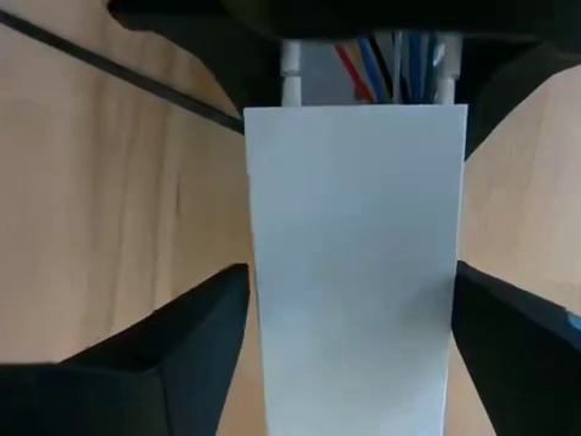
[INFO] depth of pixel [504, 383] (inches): 3.0
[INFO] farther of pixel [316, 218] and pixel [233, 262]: pixel [233, 262]
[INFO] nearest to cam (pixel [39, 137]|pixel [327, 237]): pixel [327, 237]
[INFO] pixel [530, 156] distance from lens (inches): 5.4
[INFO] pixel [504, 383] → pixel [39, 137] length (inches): 6.5
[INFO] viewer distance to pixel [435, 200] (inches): 3.5
